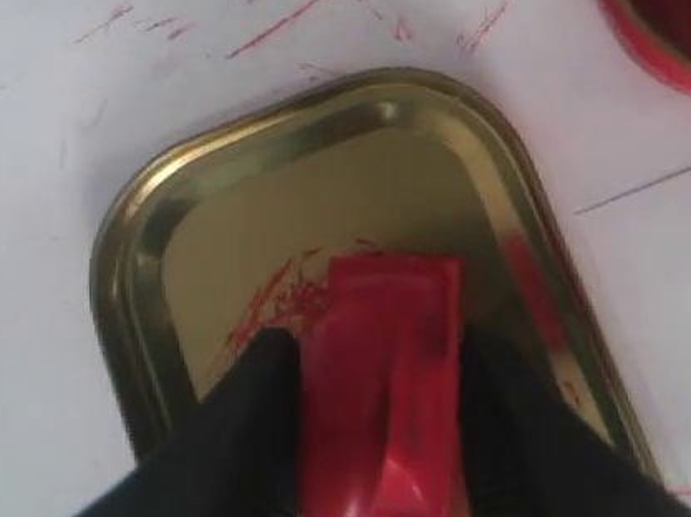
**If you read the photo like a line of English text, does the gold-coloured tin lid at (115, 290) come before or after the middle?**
Before.

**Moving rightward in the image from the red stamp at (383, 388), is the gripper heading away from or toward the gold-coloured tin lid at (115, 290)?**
Away from.

